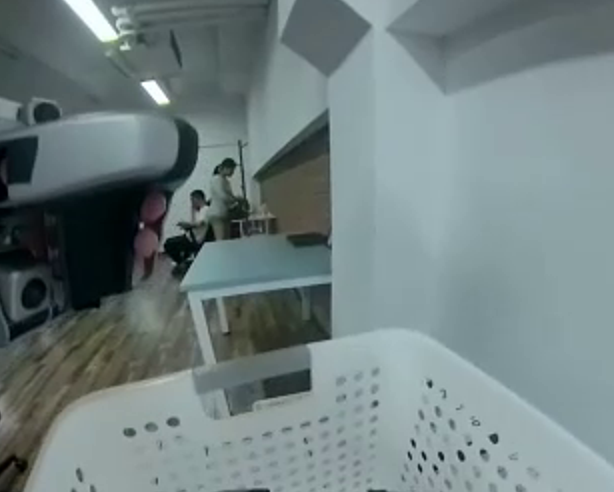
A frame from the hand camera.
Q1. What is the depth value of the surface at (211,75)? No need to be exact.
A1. 554 cm.

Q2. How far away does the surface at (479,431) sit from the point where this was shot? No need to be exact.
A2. 15 cm.

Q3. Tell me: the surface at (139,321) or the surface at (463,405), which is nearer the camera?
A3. The surface at (463,405).

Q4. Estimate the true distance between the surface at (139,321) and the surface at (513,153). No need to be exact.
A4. 355 cm.

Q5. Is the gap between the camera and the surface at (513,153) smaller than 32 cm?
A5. No.

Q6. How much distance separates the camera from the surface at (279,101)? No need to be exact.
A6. 276 cm.

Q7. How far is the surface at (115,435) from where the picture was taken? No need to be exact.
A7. 15 cm.

